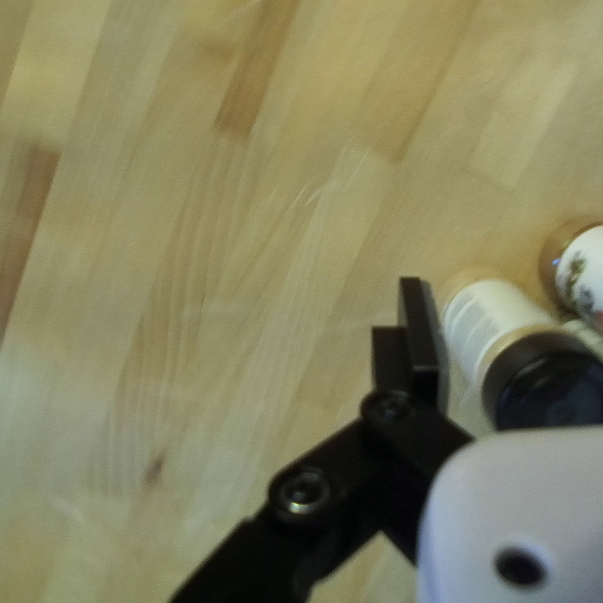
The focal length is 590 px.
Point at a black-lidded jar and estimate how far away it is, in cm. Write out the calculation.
Location: (541, 379)
Edges: (473, 387), (564, 331)
Size in pixels = √((564 - 473)² + (387 - 331)²) = 107 px
Actual size ≈ 3.8 cm
Depth = focal length · actual size / size in pixels = 590 · 3.8 / 107 = 21.0 cm
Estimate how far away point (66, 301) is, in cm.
28.0
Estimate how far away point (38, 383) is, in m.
0.291
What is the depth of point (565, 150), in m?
0.281
